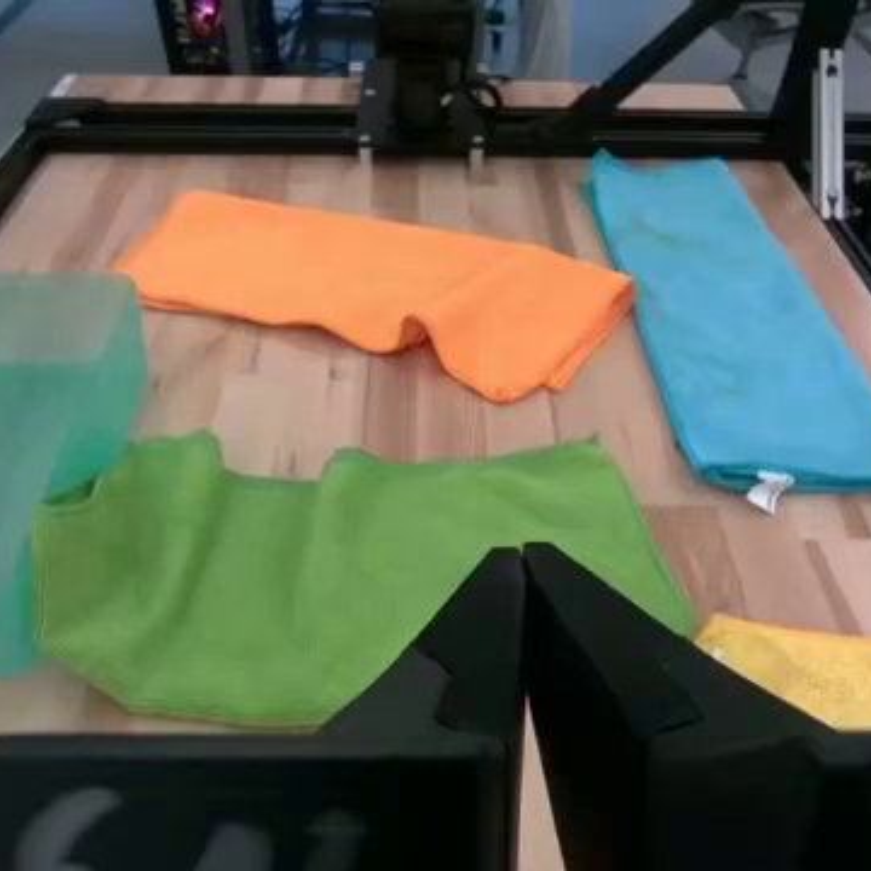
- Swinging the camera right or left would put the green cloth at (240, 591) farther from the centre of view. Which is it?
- right
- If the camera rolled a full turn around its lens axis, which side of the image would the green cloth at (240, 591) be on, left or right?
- left
